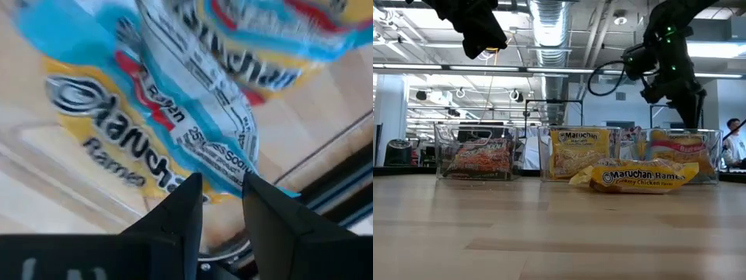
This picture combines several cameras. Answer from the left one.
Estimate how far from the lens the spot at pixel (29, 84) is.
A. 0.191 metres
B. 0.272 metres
A.
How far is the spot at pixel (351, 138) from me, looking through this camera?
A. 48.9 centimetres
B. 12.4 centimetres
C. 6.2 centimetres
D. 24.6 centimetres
D.
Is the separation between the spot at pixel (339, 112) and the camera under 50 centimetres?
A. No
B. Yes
B.
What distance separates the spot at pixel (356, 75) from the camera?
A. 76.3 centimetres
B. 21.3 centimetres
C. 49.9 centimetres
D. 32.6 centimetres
B.
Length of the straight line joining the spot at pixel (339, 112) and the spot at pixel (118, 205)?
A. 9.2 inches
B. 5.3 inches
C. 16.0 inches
A.
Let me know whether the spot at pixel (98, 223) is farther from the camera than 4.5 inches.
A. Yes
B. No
A.
